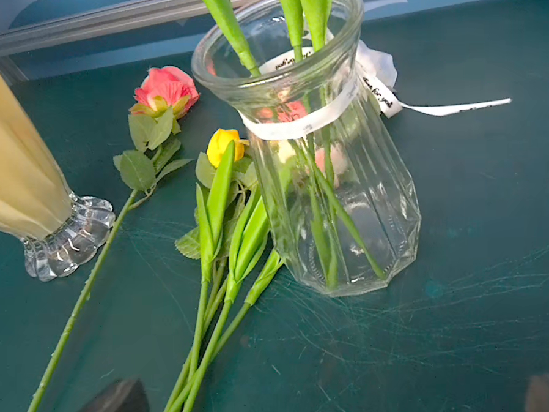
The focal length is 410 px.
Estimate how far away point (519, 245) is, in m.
0.297
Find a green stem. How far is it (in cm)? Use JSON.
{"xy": [85, 293], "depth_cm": 37.9}
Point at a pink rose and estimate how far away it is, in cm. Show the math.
Location: (167, 89)
Edge pixels: (162, 113), (171, 66)
Size in the image = √((171 − 162)² + (113 − 66)²) = 48 px
True size ≈ 5.8 cm
Depth = focal length × true size / size in the image = 410 × 5.8 / 48 = 49.5 cm
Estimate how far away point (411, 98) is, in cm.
43.9
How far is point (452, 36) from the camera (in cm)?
49.7
